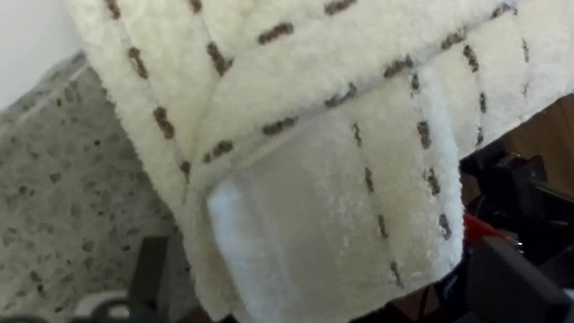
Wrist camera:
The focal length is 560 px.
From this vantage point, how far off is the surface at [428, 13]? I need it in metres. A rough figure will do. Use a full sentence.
The z-distance from the camera to the surface at [428, 13] is 0.16 metres.
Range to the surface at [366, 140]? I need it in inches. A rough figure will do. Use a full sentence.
The distance between the lens and the surface at [366, 140] is 7 inches.
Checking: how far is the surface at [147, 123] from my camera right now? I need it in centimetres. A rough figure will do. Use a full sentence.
The surface at [147, 123] has a depth from the camera of 16 centimetres.
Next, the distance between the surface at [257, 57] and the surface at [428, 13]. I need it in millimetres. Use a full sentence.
In the real scene, the surface at [257, 57] and the surface at [428, 13] are separated by 48 millimetres, point to point.
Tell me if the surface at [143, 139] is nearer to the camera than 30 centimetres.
yes
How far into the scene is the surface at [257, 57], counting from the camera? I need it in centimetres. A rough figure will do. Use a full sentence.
The surface at [257, 57] has a depth from the camera of 15 centimetres.
